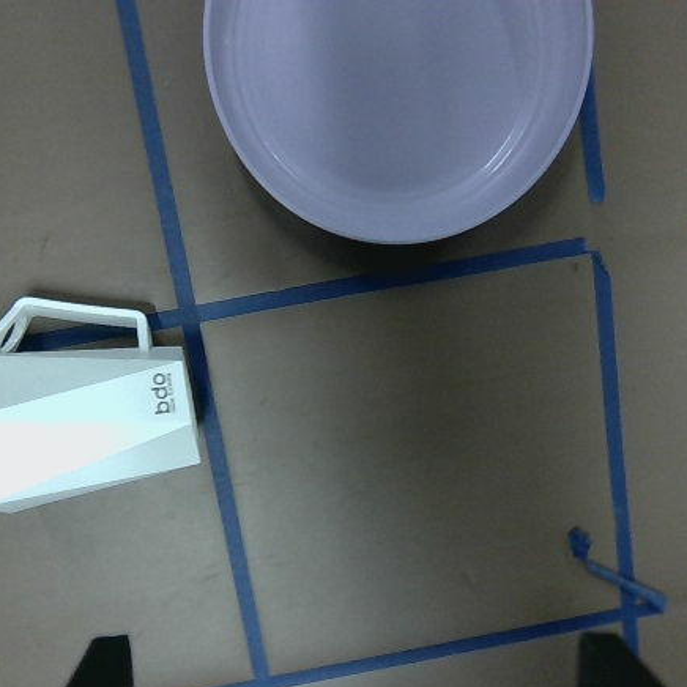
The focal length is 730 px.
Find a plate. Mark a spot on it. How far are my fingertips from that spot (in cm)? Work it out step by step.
Where the fingertips would meet: pixel (358, 642), depth: about 16.0 cm
Plate: pixel (394, 118), depth: about 39.1 cm
Forward = object depth - fingertip depth = 39.1 - 16.0 = 23.1 cm
Right of the fingertips: about 3.6 cm
Down from the fingertips: about -19.7 cm
Straight-line distance = sqrt(forward^2 + right^2 + down^2) = sqrt(23.1^2 + 3.6^2 + (-19.7)^2) = 30.6 cm
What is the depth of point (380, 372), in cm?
42.5
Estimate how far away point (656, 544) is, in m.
0.463
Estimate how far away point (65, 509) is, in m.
0.428
